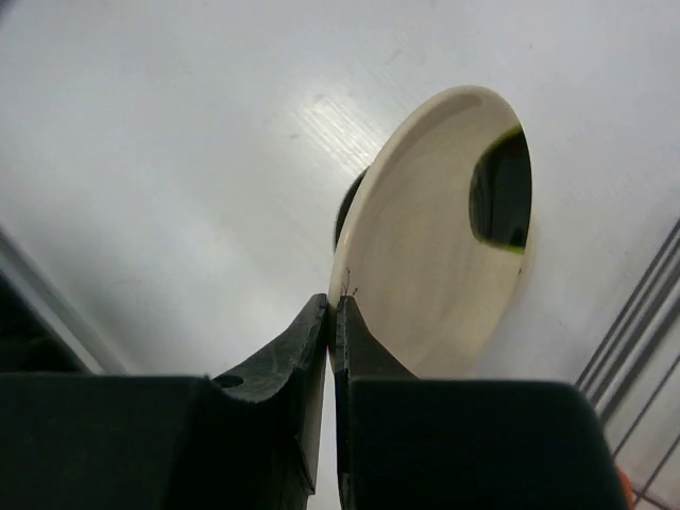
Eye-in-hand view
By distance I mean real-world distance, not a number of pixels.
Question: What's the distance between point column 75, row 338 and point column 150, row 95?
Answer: 236 millimetres

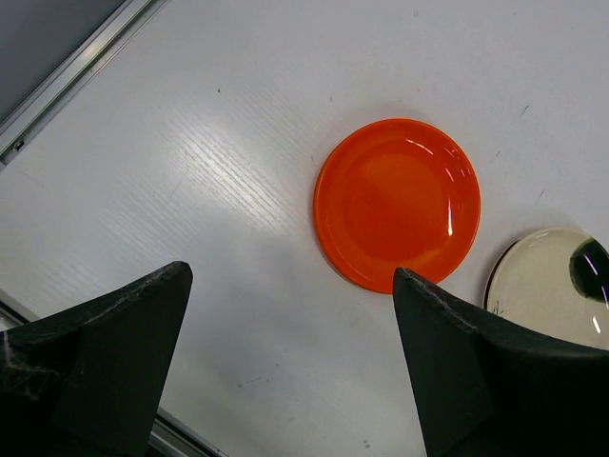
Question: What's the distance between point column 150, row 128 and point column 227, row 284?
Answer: 143 millimetres

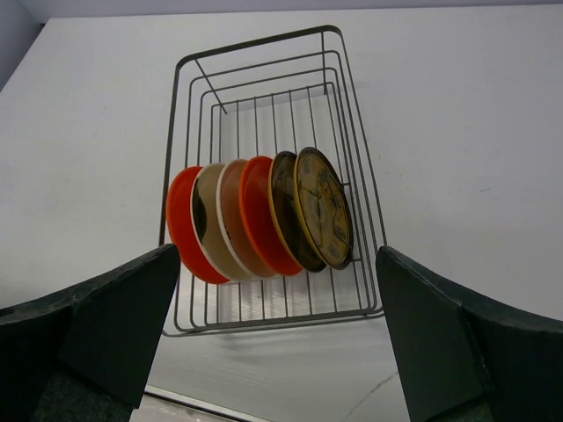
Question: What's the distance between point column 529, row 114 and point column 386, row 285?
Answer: 500 millimetres

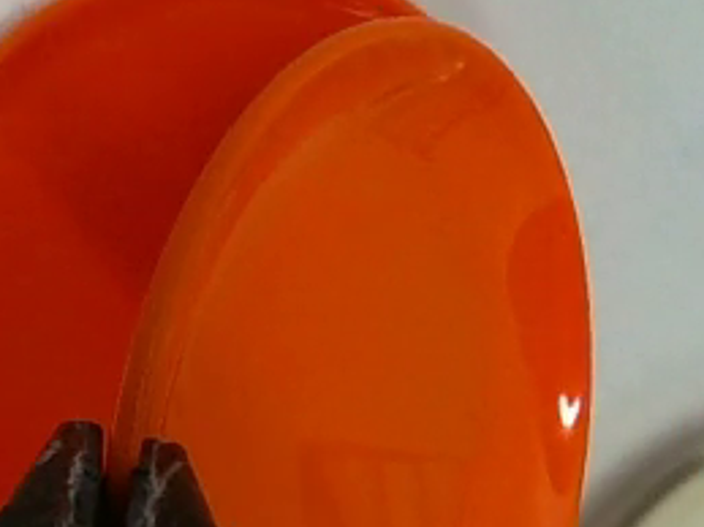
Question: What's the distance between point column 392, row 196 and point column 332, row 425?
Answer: 46 millimetres

